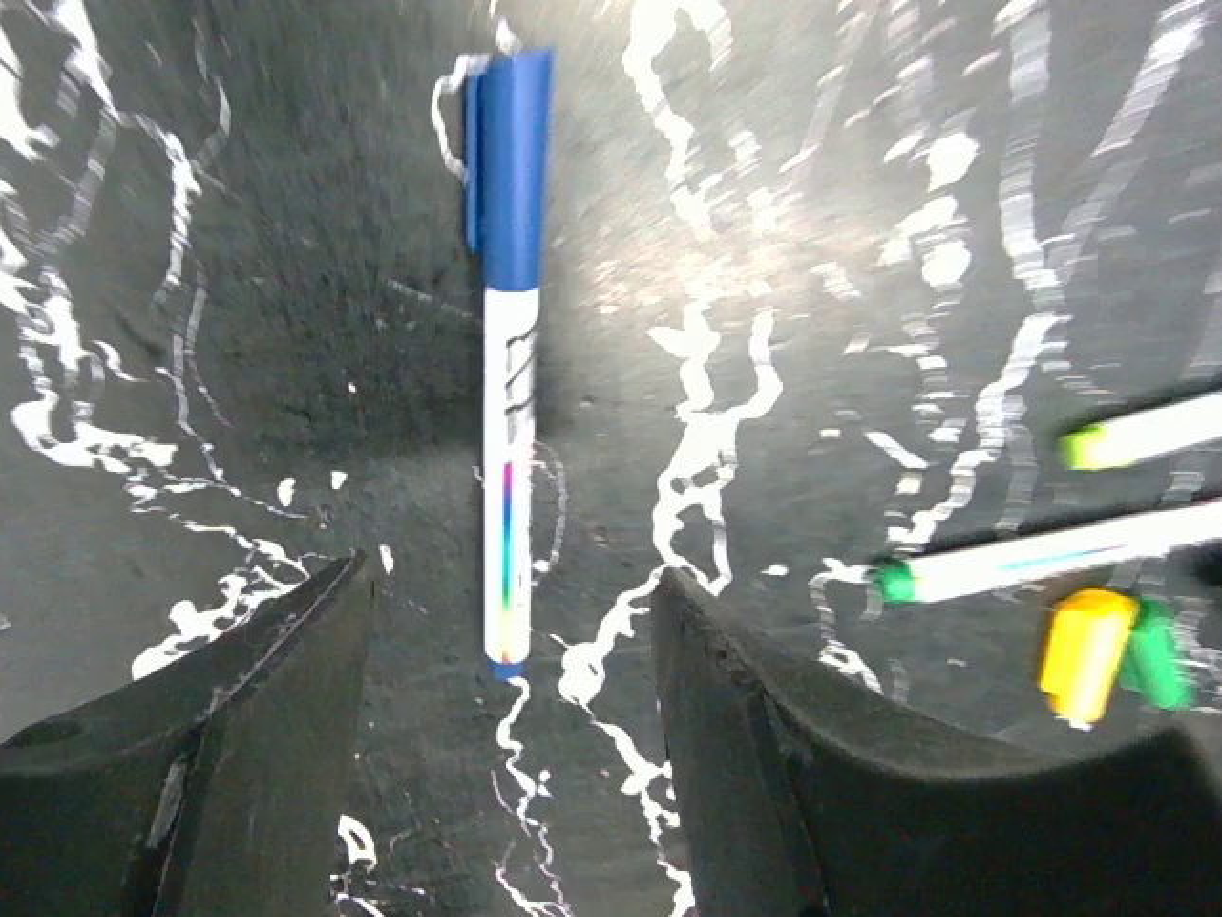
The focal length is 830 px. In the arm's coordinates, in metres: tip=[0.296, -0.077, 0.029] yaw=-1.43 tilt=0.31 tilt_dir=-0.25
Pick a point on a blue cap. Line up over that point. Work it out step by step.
Blue cap: at (506, 90)
Going straight down, the gripper lands at: (497, 511)
Offset right in the image ≈ 0.002 m
Offset up in the image ≈ 0.078 m
Image right, in the arm's axes = (cos(yaw), sin(yaw)) = (cos(-1.43), sin(-1.43)) = (0.140, -0.990)
Image up, in the arm's axes = (-sin(yaw), cos(yaw)) = (0.990, 0.140)
Move = offset right × image right + offset up × image up = 0.002 × (0.140, -0.990) + 0.078 × (0.990, 0.140) = (0.077, 0.009) m
Goal = tip + move = (0.296, -0.077) + (0.077, 0.009) = (0.373, -0.068) m
Length of the move = √(0.077² + 0.009²) = 0.078 m
Lined up already (within 0.02 m)? 0.078 ≥ 0.02, so no
